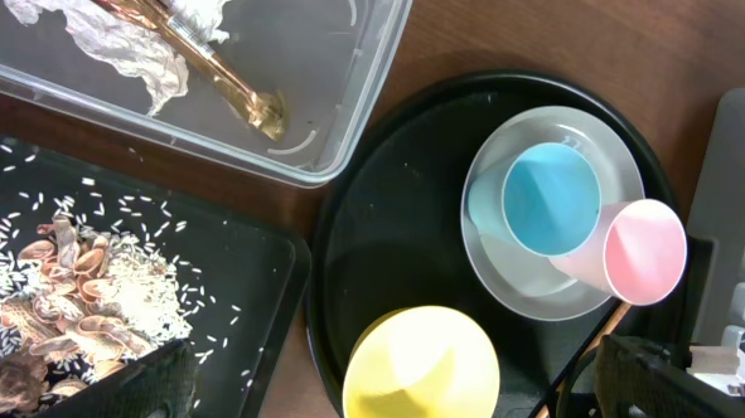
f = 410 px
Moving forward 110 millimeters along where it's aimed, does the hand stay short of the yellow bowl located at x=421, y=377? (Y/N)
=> Y
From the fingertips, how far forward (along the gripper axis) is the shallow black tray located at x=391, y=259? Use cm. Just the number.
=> 21.8
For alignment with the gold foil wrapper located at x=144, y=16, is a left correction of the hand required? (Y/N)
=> Y
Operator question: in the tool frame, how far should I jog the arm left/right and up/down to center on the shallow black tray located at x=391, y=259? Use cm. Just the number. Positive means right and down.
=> -0.7, 11.1
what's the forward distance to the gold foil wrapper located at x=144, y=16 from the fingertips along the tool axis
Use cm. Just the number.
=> 20.7
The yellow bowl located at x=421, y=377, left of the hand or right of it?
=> right
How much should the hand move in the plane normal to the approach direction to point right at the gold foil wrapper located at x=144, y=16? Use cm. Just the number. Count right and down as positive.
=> -15.7, -7.2
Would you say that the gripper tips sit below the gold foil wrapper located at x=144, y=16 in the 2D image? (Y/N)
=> Y
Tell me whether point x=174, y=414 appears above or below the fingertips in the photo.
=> below
